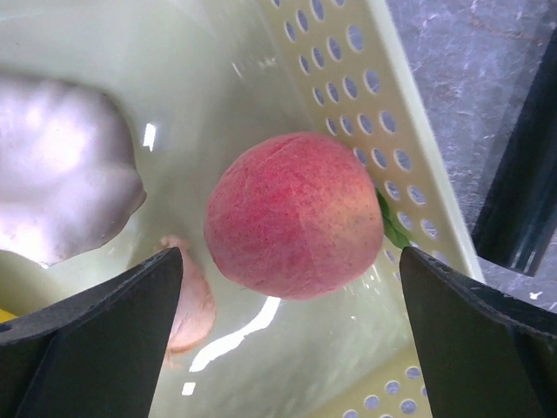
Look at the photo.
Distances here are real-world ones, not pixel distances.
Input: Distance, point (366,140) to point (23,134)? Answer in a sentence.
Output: From point (366,140) to point (23,134) it is 5.0 inches.
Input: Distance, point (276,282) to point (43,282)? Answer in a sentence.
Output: From point (276,282) to point (43,282) it is 4.6 inches.
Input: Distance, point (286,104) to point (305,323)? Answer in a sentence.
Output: From point (286,104) to point (305,323) it is 4.7 inches.
